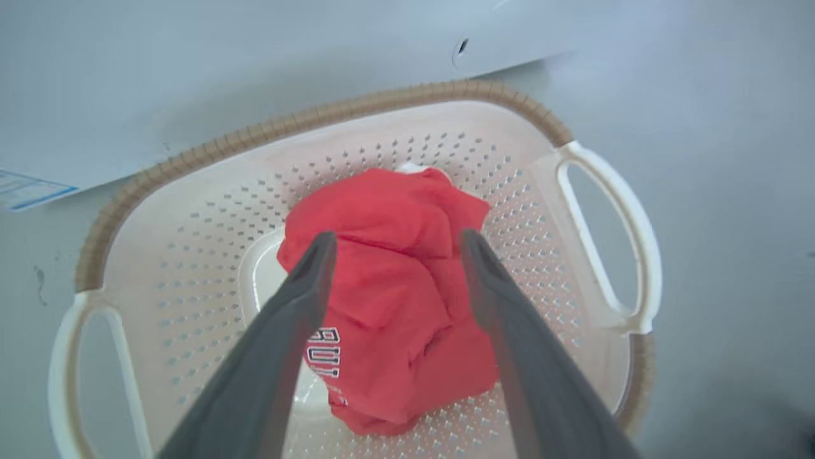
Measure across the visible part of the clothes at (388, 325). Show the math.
Real size ≈ 20.5 cm
Edge pixels: (381, 168), (393, 435)
Size in the image = √((393 - 381)² + (435 - 168)²) = 267 px
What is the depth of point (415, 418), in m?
0.246
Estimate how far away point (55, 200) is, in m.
0.321
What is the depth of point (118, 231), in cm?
16.9
